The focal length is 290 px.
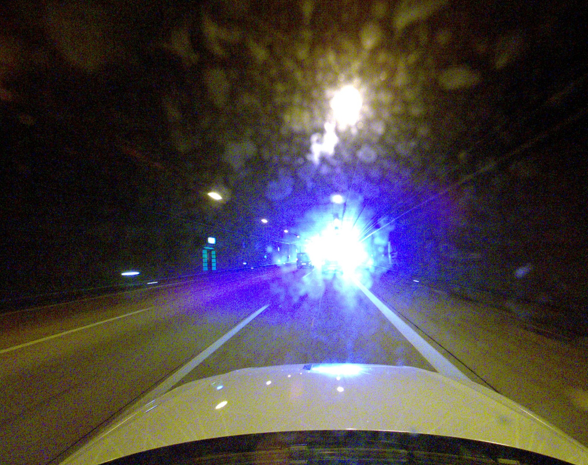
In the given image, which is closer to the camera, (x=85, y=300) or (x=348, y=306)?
(x=348, y=306)

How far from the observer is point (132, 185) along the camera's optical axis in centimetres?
1412

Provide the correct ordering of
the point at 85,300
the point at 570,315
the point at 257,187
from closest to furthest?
the point at 570,315
the point at 85,300
the point at 257,187

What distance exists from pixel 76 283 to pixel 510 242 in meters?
16.5

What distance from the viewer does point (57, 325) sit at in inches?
282

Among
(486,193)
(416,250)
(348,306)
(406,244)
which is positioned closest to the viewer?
(348,306)

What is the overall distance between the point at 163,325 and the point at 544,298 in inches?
361

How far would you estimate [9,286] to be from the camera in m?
10.7

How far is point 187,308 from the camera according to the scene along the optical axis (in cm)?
902

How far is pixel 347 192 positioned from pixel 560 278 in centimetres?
1181

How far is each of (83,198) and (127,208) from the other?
2761 millimetres

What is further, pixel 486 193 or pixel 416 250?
pixel 416 250

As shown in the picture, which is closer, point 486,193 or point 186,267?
point 486,193

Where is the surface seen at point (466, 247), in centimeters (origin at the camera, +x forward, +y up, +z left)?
(1052, -55, -664)

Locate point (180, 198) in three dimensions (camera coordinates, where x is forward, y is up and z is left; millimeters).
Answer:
(17030, 1789, 6156)

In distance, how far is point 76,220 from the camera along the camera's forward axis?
1365cm

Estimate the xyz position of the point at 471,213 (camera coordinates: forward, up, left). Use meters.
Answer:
(10.13, 0.70, -6.54)

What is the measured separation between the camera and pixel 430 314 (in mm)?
7057

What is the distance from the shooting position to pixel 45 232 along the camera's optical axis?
1223 cm

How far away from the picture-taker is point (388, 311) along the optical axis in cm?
759

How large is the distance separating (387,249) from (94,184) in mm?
22029

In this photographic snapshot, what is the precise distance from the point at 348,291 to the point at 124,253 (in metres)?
12.0

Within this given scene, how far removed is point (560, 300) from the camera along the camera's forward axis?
19.7 feet
